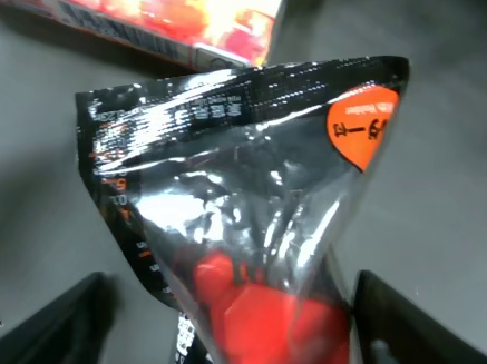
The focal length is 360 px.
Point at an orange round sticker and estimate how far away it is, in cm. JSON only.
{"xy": [361, 109], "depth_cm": 7.8}
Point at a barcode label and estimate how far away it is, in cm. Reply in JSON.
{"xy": [74, 15], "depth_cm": 7.8}
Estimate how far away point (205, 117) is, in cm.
7.6
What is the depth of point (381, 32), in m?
0.107
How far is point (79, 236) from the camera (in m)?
0.098
